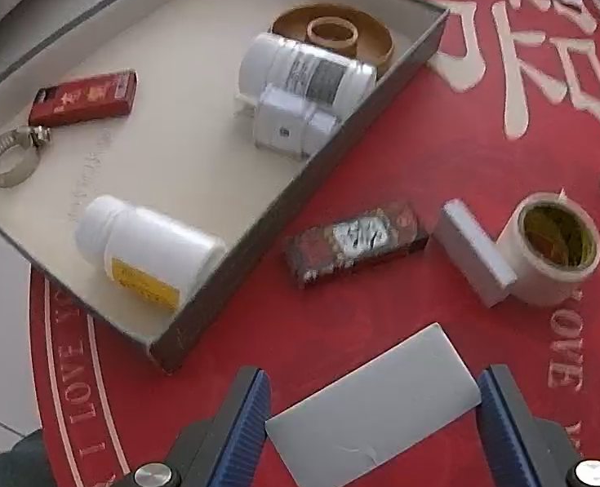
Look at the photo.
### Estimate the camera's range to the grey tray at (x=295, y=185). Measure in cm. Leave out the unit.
22.6

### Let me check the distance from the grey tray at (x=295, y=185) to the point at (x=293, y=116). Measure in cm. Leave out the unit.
4.3

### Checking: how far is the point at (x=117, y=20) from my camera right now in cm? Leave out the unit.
32.7

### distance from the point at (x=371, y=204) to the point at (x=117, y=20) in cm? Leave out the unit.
23.6

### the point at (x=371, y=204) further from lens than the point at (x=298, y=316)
Yes

